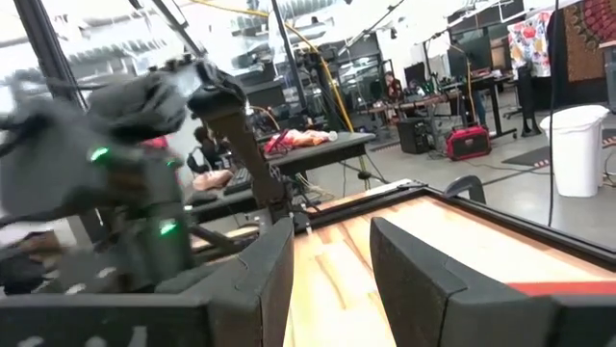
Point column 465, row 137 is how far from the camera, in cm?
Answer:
360.6 centimetres
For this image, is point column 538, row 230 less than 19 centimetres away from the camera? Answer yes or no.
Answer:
no
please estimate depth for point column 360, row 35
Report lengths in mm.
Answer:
4888 millimetres
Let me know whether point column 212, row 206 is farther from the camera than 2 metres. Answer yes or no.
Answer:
no
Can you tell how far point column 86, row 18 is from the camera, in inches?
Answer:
156.8 inches
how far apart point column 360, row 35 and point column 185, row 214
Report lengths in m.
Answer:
5.214 metres
